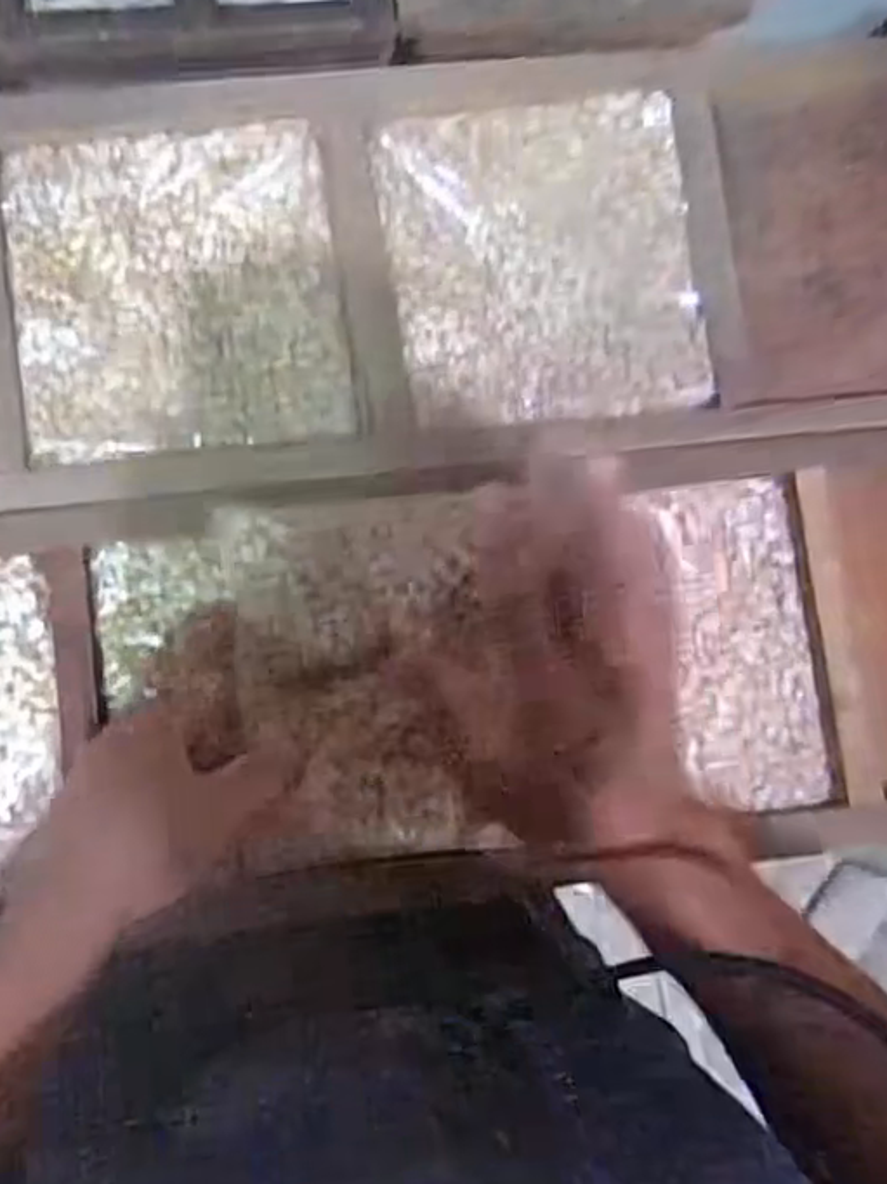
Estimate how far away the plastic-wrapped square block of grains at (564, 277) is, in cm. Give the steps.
Endpoints: (518, 105), (566, 418)
True size ~ 17.5 cm
Size in pixels = sqrt((566 - 518)**2 + (418 - 105)**2) = 317 px
Focal length ~ 1040 px
Distance from the camera = focal length * true size / size in pixels = 1040 * 17.5 / 317 = 57.4 cm
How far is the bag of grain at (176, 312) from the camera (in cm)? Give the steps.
Endpoints: (12, 301), (334, 267)
True size ~ 17.6 cm
Size in pixels = sqrt((334 - 12)**2 + (301 - 267)**2) = 324 px
Distance from the camera = focal length * true size / size in pixels = 1040 * 17.6 / 324 = 56.5 cm
